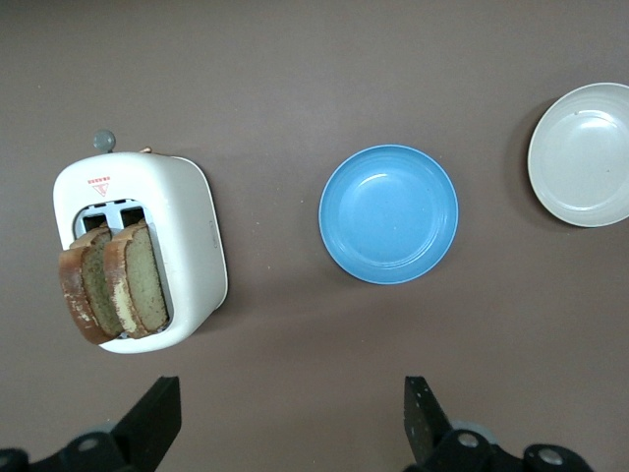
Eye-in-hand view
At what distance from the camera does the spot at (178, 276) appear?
It's 41.4 centimeters away.
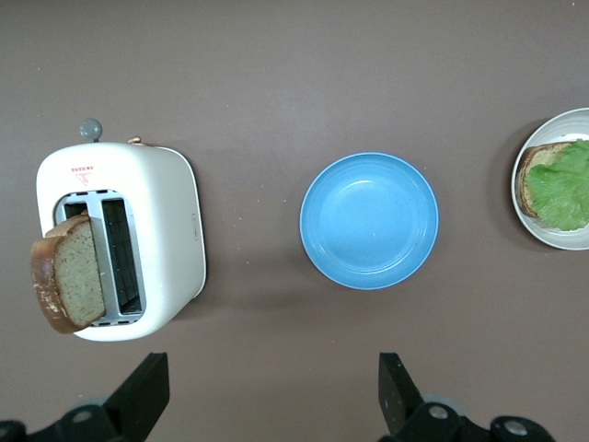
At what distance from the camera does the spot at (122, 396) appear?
It's 11.5 centimeters away.
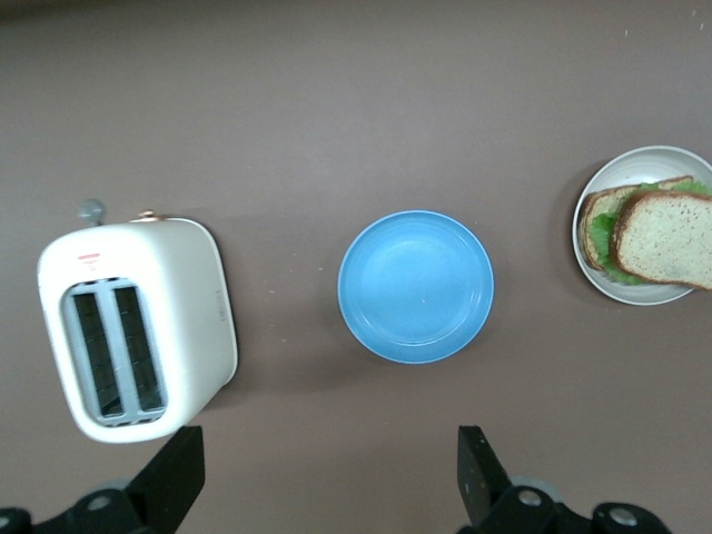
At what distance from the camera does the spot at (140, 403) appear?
It's 44.0 centimeters away.
